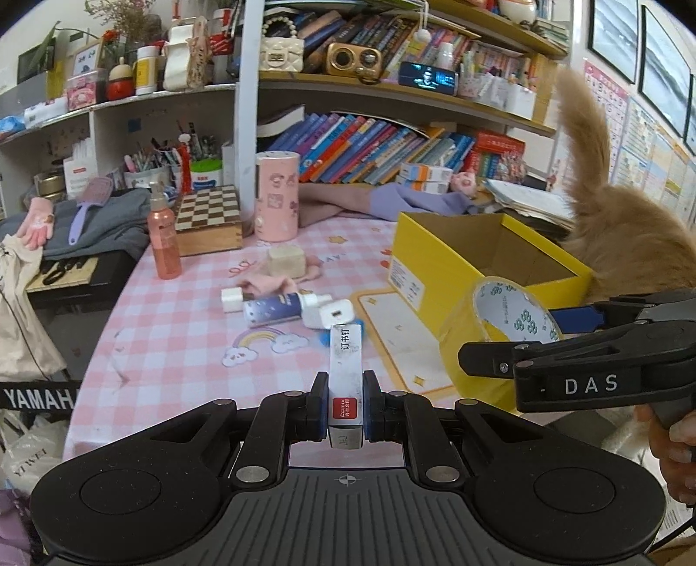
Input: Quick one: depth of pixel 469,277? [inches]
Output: 13.5 inches
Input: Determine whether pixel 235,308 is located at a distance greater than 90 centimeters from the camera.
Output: nope
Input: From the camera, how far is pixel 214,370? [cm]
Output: 33.4 centimeters
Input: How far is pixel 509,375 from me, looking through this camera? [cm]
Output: 13.9 centimeters
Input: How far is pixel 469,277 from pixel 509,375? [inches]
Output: 8.7 inches
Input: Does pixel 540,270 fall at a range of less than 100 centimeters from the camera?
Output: yep
